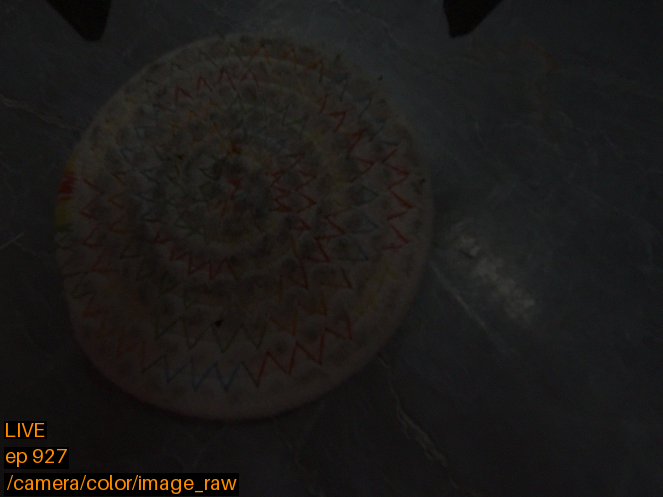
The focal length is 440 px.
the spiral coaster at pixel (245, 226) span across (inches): 4
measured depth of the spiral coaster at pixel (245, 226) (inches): 5
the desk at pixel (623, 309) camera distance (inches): 4
